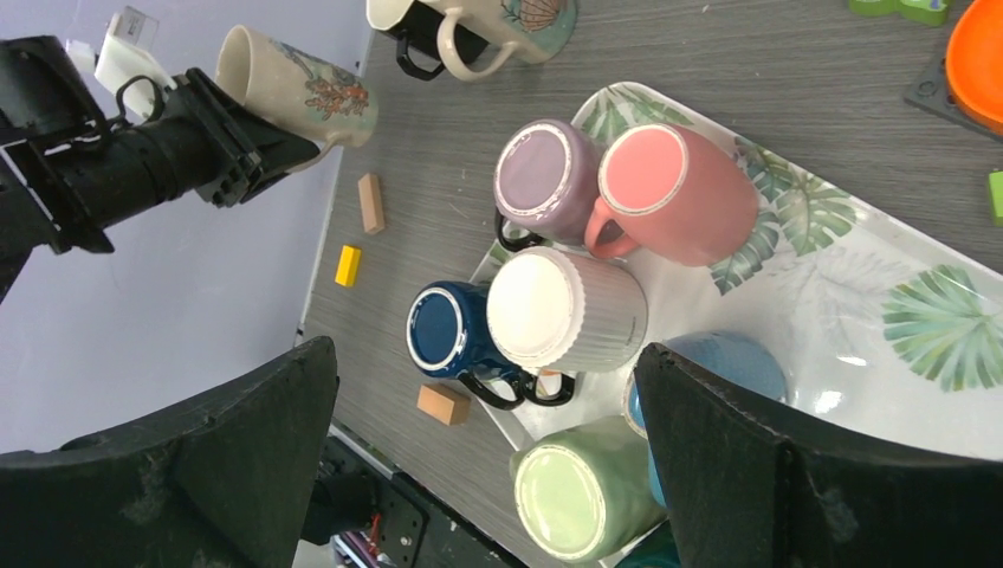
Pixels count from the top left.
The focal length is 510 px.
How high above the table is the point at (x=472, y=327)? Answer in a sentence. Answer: It's 8.5 centimetres up.
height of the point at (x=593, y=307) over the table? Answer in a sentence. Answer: It's 8.9 centimetres up.
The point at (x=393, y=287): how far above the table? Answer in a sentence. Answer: Its height is 0.0 centimetres.
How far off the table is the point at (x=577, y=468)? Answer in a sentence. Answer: Its height is 9.8 centimetres.
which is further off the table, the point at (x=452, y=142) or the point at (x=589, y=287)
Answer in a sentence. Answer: It's the point at (x=589, y=287).
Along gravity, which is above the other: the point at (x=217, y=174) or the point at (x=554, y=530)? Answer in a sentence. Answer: It's the point at (x=217, y=174).
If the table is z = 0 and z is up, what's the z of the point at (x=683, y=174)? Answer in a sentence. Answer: It's 10.9 centimetres up.
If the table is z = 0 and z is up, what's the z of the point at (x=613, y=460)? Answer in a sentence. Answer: It's 7.9 centimetres up.
